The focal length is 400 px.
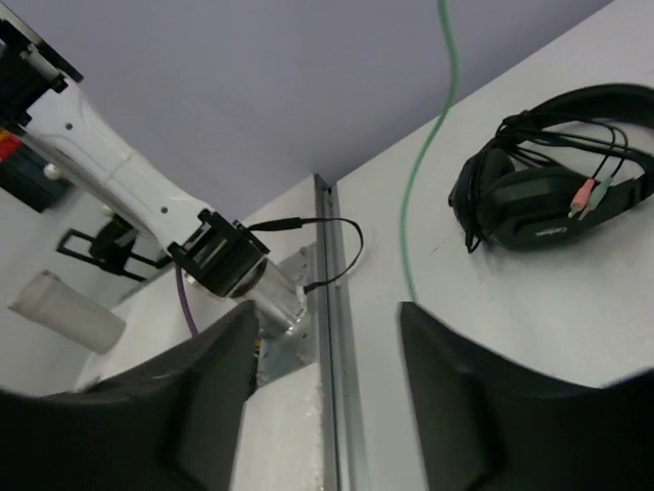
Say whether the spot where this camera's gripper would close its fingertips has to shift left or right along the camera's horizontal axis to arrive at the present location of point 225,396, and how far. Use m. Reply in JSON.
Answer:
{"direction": "left", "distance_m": 0.026}

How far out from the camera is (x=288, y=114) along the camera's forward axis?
2.125 feet

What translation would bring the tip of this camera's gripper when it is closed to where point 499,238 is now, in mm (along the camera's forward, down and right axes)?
(196, -32, 146)

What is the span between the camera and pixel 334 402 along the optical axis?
388 mm

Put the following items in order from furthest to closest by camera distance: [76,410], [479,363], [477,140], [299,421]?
[477,140] → [299,421] → [479,363] → [76,410]

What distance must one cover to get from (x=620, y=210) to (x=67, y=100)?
0.495 metres

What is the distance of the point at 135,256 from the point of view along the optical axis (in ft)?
6.314

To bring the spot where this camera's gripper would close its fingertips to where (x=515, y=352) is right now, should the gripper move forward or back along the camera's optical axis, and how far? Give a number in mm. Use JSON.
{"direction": "forward", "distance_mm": 164}

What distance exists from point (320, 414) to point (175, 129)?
0.512 meters

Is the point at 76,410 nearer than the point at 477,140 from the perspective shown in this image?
Yes

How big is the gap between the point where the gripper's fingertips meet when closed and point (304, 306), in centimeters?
34.6

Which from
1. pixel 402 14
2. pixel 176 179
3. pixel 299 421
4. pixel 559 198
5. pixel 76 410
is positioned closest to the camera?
pixel 76 410

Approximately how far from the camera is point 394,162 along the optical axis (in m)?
0.600

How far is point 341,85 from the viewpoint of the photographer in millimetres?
621

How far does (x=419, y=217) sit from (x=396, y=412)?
23.4 centimetres

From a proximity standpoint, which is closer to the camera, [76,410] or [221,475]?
[76,410]

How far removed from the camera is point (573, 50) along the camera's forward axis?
50.5cm

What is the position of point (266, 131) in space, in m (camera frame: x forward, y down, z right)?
(0.666, -0.194, -0.109)

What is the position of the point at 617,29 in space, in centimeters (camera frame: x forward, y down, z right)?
(48.1, -26.5, 34.5)

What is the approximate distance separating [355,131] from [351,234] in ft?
0.694

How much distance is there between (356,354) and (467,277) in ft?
0.444

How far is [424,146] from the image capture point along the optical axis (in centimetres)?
57.5

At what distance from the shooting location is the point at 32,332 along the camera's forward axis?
1428 mm

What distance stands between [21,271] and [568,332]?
1992mm

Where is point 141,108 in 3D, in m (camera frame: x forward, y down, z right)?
(0.633, -0.221, -0.303)

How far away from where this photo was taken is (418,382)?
117 millimetres

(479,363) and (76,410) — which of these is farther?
(479,363)
